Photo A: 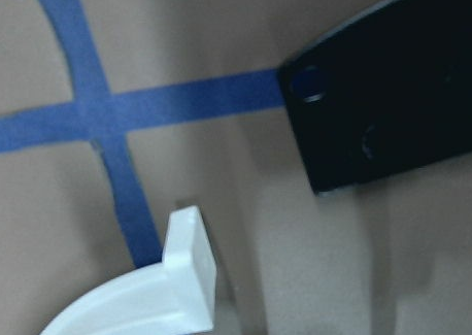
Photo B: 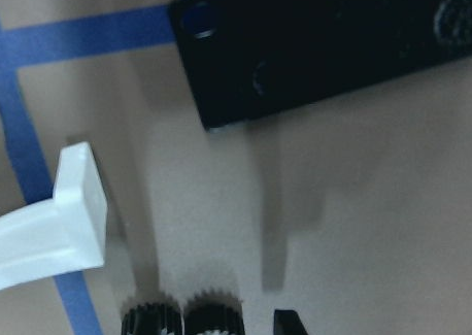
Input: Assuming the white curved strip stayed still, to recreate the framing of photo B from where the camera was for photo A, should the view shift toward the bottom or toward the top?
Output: Toward the bottom.
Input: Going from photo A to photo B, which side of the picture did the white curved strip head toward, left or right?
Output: Left.
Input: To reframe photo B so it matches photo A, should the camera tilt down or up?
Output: Up.
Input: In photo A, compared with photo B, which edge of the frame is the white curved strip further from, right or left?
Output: Left.
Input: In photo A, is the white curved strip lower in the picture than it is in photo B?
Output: Yes.
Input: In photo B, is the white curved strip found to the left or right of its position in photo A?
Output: Left.
